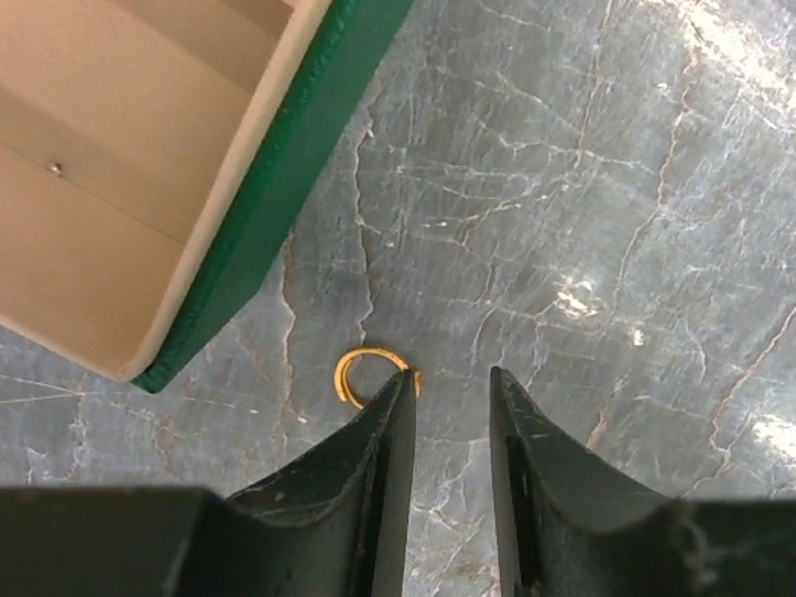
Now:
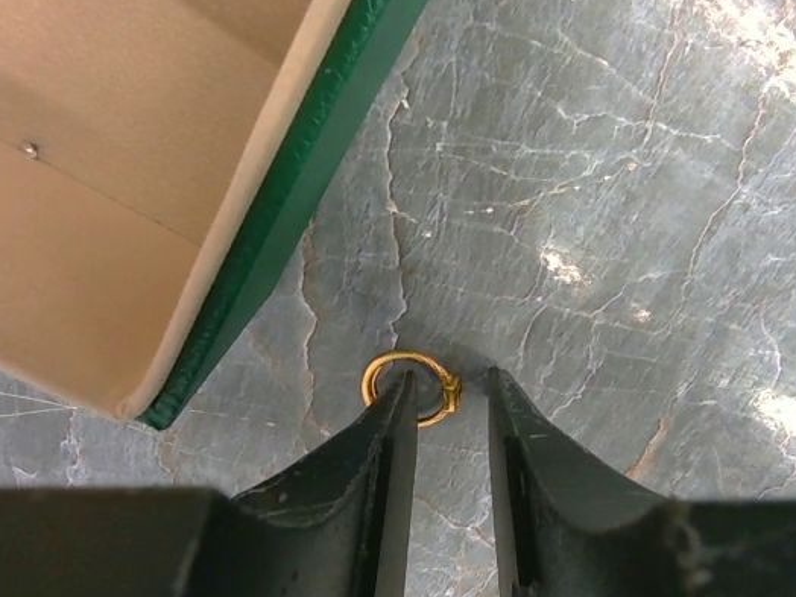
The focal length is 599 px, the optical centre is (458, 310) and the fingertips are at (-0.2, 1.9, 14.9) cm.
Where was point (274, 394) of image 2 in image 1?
[257, 384]
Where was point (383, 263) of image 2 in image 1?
[352, 269]
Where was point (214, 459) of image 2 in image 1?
[204, 442]
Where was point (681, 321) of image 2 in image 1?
[614, 323]
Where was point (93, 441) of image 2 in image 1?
[98, 424]
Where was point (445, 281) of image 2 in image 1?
[406, 285]
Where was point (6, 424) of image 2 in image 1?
[22, 408]
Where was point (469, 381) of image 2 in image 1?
[429, 375]
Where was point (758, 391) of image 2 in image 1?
[687, 387]
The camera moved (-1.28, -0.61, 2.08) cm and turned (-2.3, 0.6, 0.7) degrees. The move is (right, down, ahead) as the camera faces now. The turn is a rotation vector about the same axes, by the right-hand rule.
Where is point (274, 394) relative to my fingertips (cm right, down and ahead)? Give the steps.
In image 1: (257, 384)
Lens distortion: small
Corrected for the turn = (257, 384) rotated by (2.3, -0.6, -0.7) degrees = (252, 362)
Disparity in y = 362 − 394 = -32 px
Pixels from centre = 362 − 310 = 52 px
Depth = (focal length × move down − pixels from centre × move ahead) / disparity = (599 × (-0.61) − 52 × 2.08) / (-32) = (-365.39 − 108.16) / (-32) = -473.55 / (-32) = 14.8 cm
Right of the camera = (x − centre x) × depth / focal length = (274 − 458) × 14.8 / 599 = -4.5 cm
Down from the camera = (y − centre y) × depth / focal length = (394 − 310) × 14.8 / 599 = 2.1 cm
From the fingertips = (right, down, depth) − fingertips = (-4.5, 2.1, 14.8) − (-0.2, 1.9, 14.9) = (-4.3, 0.2, -0.1) cm
Is that point where the fingertips would close? maybe
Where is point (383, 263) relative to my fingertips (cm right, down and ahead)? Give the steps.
In image 1: (352, 269)
Lens distortion: small
Corrected for the turn = (352, 269) rotated by (2.3, -0.6, -0.7) degrees = (344, 246)
Disparity in x = 344 − 383 = -39 px
Pixels from centre = 344 − 458 = -114 px
Depth = (focal length × move right − pixels from centre × move ahead) / disparity = (599 × (-1.28) − (-114) × 2.08) / (-39) = (-766.72 − (-237.12)) / (-39) = -529.6 / (-39) = 13.6 cm
Right of the camera = (x − centre x) × depth / focal length = (383 − 458) × 13.6 / 599 = -1.7 cm
Down from the camera = (y − centre y) × depth / focal length = (263 − 310) × 13.6 / 599 = -1.1 cm
From the fingertips = (right, down, depth) − fingertips = (-1.7, -1.1, 13.6) − (-0.2, 1.9, 14.9) = (-1.5, -3.0, -1.3) cm
Is that point where the fingertips would close? no
